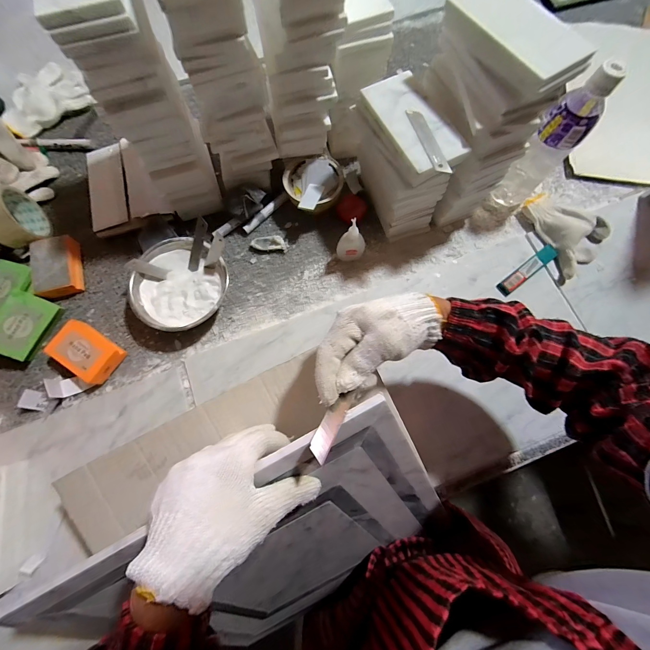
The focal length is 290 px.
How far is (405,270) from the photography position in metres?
0.49

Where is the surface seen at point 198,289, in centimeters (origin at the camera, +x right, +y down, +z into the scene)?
(-20.0, -5.6, 45.3)

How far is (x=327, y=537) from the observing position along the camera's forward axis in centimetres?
34.6

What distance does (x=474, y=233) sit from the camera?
513 mm

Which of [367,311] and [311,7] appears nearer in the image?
[367,311]

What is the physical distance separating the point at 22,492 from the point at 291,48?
2.198ft

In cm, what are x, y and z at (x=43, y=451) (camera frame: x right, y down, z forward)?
(-40.3, 18.1, 41.0)

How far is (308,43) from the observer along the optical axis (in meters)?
0.33

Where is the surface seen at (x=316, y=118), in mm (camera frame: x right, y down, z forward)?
(-13, -312, 432)

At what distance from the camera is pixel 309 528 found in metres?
0.32

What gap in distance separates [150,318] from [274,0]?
40.8 cm

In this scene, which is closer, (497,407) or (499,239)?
(497,407)

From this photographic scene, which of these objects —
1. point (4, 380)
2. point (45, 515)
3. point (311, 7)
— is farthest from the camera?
point (4, 380)

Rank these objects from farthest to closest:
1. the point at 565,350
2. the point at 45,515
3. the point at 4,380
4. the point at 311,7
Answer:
the point at 4,380
the point at 45,515
the point at 311,7
the point at 565,350

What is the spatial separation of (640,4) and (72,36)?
1.18 meters

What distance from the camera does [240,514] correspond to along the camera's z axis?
0.22m

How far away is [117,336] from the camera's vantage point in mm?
463

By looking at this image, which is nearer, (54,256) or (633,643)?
(633,643)

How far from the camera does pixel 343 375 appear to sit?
25.8 centimetres

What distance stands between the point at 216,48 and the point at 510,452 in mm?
627

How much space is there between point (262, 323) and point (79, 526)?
333mm

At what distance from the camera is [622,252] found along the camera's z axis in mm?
489

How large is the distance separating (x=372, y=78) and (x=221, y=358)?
47.4cm
